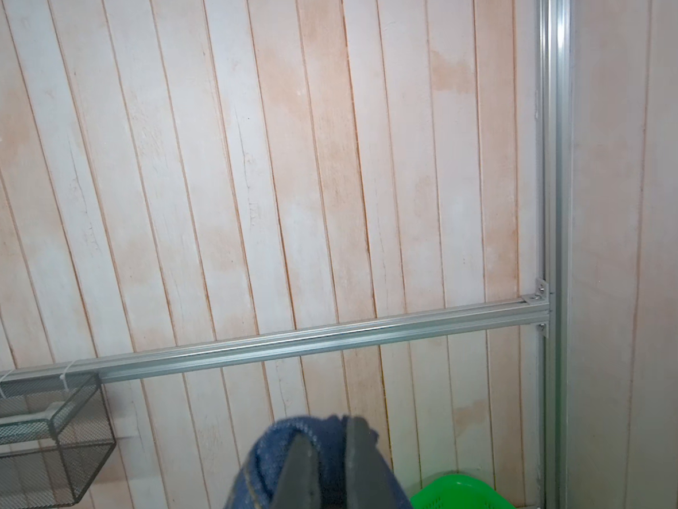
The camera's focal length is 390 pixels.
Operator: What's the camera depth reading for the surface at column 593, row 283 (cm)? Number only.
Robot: 55.7
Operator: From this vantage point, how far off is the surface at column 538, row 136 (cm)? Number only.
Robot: 57.5
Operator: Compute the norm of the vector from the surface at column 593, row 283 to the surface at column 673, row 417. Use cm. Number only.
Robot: 16.5
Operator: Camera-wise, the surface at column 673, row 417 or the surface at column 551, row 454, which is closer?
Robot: surface at column 673, row 417
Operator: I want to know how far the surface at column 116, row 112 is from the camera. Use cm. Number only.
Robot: 55.7
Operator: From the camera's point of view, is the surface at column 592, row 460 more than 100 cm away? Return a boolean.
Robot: False
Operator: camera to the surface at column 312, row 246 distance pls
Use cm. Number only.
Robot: 62.2
